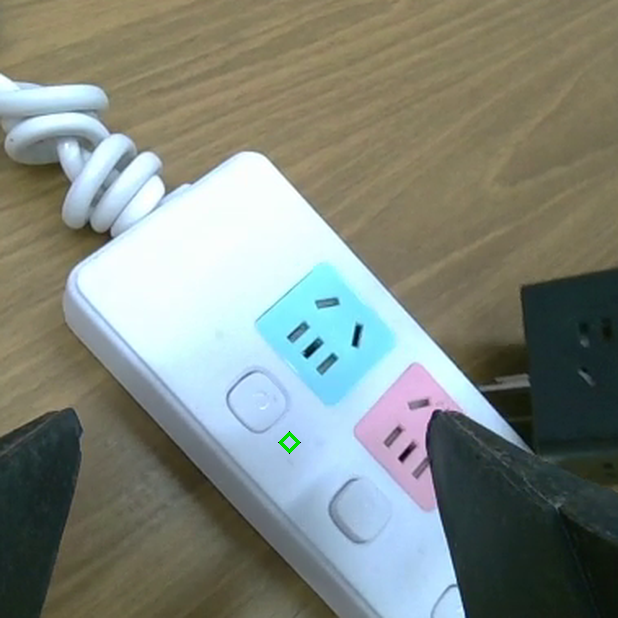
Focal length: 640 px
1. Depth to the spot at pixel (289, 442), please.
~17.7 centimeters.
